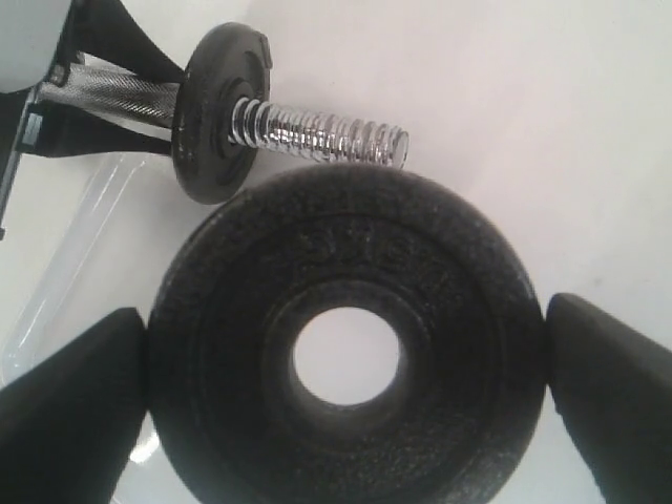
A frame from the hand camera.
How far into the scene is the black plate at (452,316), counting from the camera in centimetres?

Maybe 9.7 cm.

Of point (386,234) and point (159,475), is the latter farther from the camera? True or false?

true

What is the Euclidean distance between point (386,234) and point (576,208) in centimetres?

Just about 19.9 cm.

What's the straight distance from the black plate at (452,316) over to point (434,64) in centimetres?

They're about 23.0 cm apart.

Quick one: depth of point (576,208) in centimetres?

The depth is 26.1 cm.

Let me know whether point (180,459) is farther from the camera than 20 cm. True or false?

false

